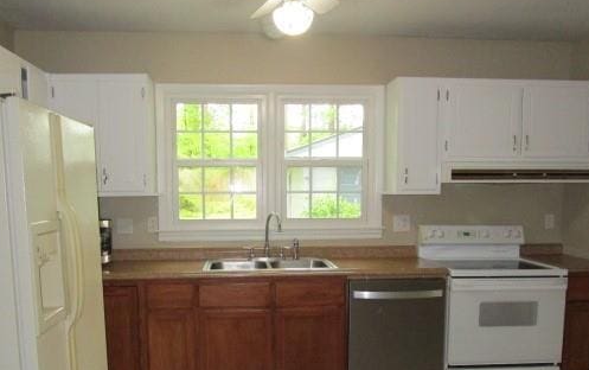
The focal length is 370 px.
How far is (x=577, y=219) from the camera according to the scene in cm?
296

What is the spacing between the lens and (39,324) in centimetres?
117

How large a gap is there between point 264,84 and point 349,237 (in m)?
1.37

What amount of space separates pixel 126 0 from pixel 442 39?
231cm

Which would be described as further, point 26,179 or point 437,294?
point 437,294

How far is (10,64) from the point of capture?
2.07 m

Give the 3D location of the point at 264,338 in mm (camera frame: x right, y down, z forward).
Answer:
(-194, 996, 2345)

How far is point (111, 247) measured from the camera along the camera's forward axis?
2761 mm

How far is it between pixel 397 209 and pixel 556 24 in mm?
1712

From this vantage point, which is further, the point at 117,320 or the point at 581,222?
the point at 581,222

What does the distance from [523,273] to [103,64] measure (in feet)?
10.8

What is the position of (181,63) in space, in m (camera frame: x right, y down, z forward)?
(-0.86, -0.92, 2.83)

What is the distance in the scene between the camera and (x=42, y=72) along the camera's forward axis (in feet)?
7.96

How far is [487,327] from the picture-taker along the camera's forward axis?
2.42m

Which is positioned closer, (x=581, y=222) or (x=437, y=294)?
(x=437, y=294)

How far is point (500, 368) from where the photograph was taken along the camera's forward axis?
7.98 ft

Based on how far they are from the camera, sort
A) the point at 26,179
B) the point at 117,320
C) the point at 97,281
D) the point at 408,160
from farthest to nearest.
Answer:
the point at 408,160 → the point at 117,320 → the point at 97,281 → the point at 26,179

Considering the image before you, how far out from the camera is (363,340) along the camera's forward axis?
2.34m

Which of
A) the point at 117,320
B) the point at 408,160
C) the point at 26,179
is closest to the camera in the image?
the point at 26,179

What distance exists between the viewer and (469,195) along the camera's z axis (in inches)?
120

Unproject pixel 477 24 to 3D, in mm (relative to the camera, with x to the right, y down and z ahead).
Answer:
(1308, -1149, 2750)

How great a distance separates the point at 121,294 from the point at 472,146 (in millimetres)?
2609

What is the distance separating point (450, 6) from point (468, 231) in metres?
1.62
